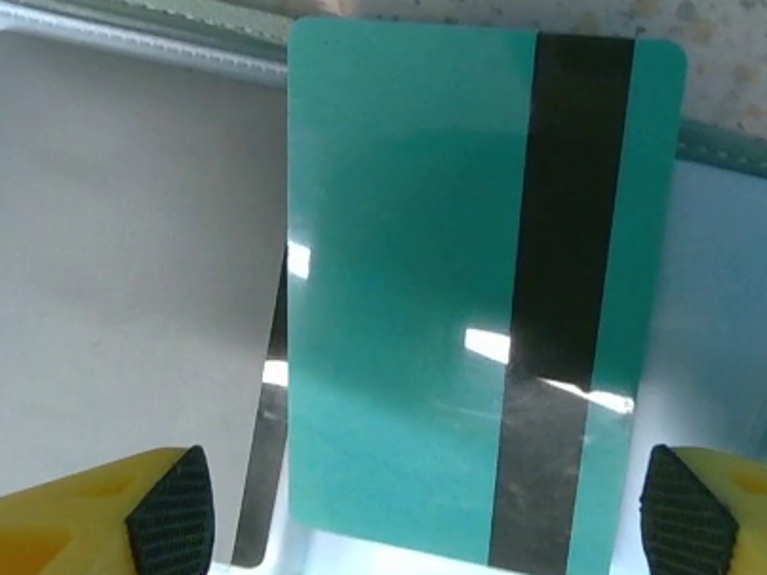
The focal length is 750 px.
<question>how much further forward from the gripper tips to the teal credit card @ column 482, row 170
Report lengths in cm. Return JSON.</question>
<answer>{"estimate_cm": 2.7}</answer>
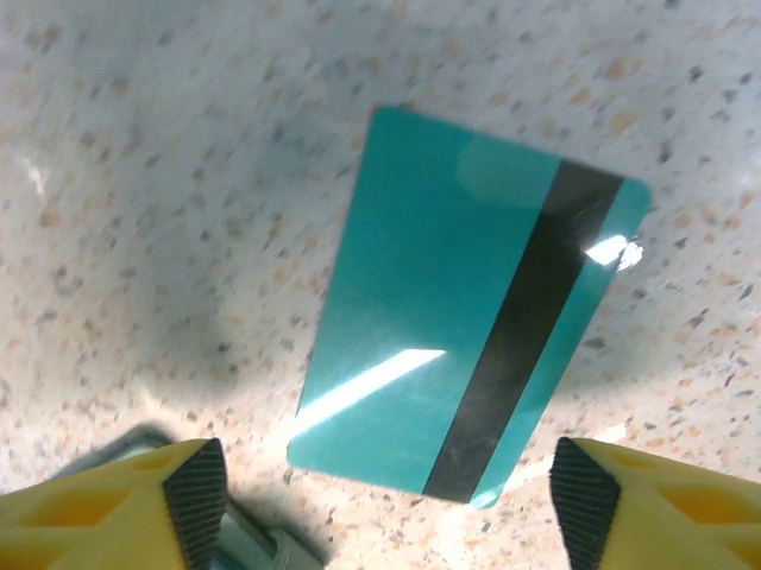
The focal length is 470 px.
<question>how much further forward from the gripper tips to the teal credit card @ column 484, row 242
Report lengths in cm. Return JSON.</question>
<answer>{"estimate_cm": 1.7}</answer>
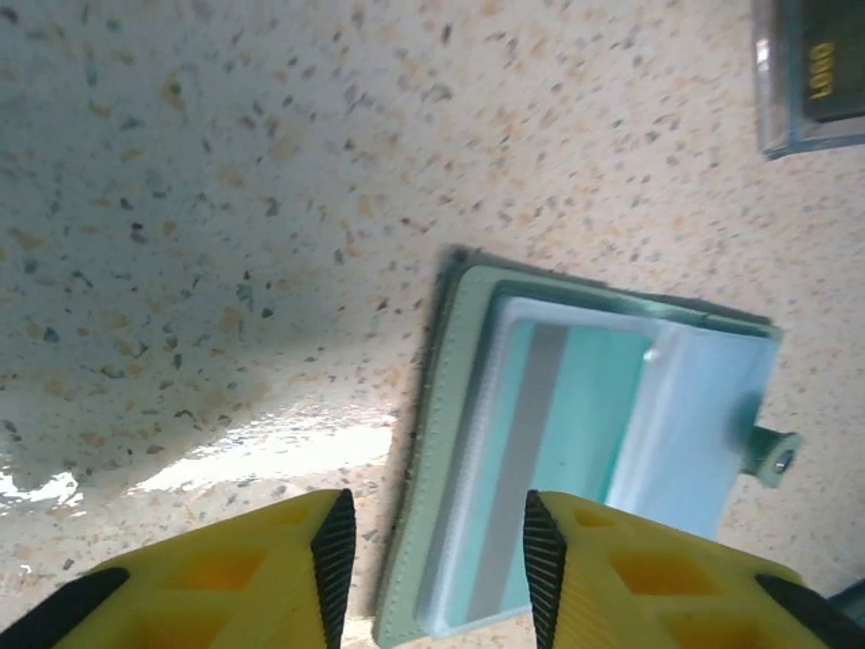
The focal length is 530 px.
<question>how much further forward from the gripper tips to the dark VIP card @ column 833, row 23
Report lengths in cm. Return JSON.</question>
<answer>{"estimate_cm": 11.1}</answer>
